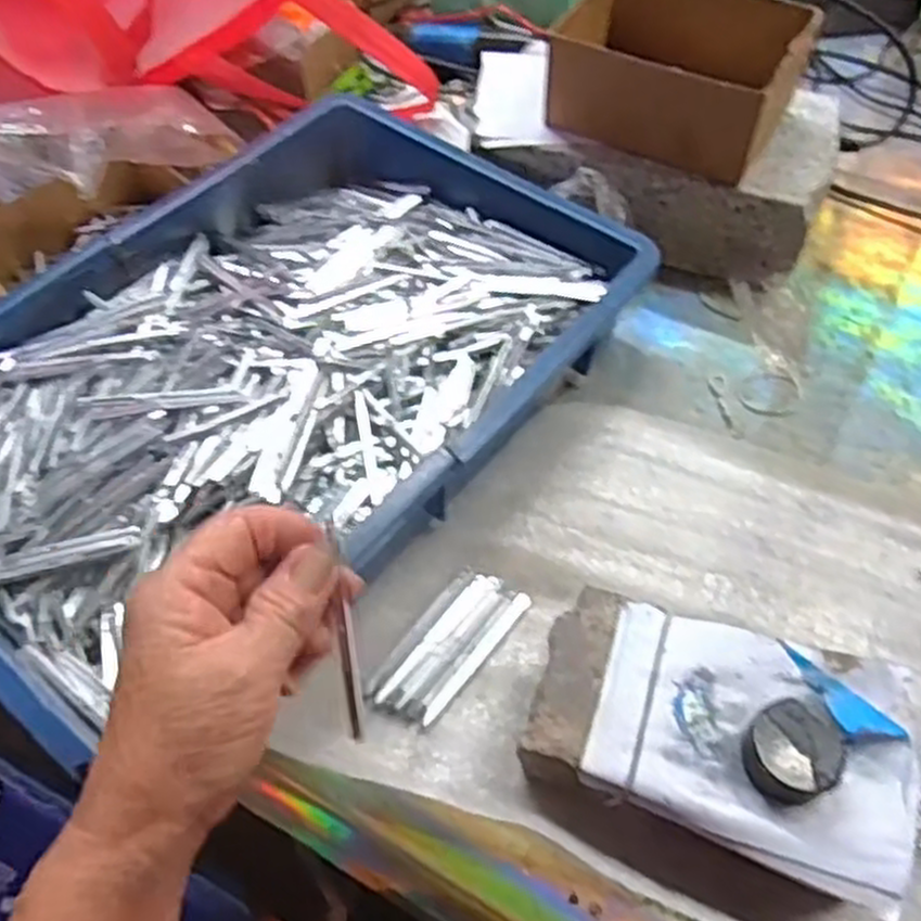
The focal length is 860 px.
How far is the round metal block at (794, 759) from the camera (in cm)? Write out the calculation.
Endpoints: (794, 697), (794, 807)
Physical span ≈ 4.8 cm
Span in pixels = 807 − 697 = 110 px
Depth = focal length × physical span ÷ span in pixels = 860 × 4.8 ÷ 110 = 37.5 cm
